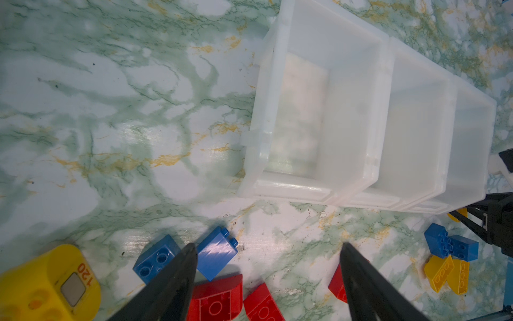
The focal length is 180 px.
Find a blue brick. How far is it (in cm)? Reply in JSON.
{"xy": [218, 248], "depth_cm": 19.2}
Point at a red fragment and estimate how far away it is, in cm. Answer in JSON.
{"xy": [216, 302], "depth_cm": 18.8}
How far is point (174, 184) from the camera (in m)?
0.189
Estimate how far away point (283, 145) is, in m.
0.231
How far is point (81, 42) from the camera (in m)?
0.159
